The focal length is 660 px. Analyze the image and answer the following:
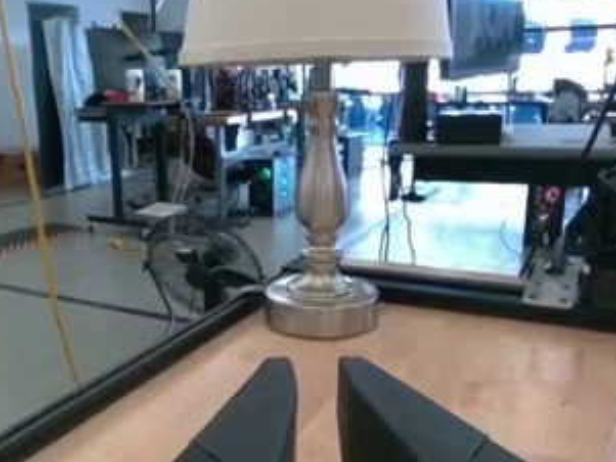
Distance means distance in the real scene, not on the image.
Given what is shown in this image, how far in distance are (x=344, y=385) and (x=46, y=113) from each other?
6.098 meters

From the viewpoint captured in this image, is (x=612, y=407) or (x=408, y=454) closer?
(x=408, y=454)

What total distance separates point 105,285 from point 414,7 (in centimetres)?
309.0

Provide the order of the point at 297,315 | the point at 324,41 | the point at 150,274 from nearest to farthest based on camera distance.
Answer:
1. the point at 324,41
2. the point at 297,315
3. the point at 150,274

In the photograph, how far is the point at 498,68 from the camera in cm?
153.9

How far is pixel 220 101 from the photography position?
4272 mm

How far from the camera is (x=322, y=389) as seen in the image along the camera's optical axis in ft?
1.897

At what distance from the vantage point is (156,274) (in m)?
3.234

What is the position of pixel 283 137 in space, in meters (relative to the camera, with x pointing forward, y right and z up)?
(4.675, -0.188, 0.645)

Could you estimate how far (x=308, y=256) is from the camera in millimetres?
732

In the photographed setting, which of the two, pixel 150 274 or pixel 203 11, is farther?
pixel 150 274

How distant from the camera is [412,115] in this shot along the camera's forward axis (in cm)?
126.2

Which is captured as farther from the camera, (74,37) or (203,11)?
(74,37)

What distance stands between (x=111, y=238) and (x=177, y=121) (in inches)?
35.99

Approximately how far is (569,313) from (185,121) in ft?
11.977

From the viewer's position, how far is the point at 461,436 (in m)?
0.077

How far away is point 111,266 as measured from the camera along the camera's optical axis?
12.449 feet

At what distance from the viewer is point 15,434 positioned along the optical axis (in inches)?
17.91

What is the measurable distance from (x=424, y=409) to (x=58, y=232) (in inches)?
191.79

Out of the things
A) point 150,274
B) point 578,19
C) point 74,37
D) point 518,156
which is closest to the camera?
point 518,156

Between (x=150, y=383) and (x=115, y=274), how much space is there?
3.172 m

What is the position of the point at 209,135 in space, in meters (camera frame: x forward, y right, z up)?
(4.184, -0.633, 0.597)

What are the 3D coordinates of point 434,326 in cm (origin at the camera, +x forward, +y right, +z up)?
(73.4, 13.5, -10.4)
